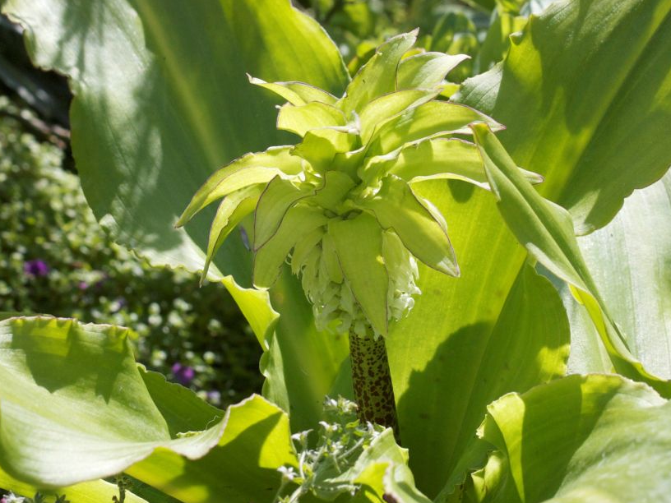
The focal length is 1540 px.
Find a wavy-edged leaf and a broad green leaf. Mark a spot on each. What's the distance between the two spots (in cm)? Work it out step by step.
Wavy-edged leaf: at (555, 249), depth ≈ 68.0 cm
Broad green leaf: at (470, 343), depth ≈ 80.6 cm
Gap across the image ≈ 5.7 cm
Depth gap = 80.6 - 68.0 = 12.6 cm
Straight-line distance = sqrt(gap across the image^2 + depth gap^2) = sqrt(5.7^2 + 12.6^2) = 13.8 cm
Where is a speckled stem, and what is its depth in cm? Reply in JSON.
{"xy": [372, 380], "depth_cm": 76.3}
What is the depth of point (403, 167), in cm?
71.1
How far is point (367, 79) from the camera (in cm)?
72.4
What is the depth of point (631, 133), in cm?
77.4
